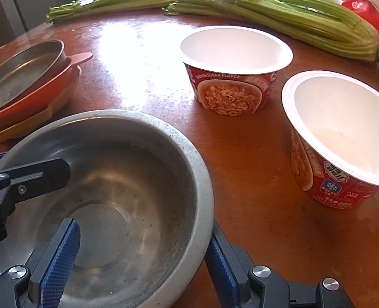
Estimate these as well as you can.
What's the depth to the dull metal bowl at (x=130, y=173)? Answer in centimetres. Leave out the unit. 15.7
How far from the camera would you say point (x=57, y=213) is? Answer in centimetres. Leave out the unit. 14.4
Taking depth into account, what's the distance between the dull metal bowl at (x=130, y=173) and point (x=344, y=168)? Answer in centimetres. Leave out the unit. 12.8
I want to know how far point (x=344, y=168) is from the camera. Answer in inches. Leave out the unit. 4.3
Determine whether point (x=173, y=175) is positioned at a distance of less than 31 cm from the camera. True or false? True.
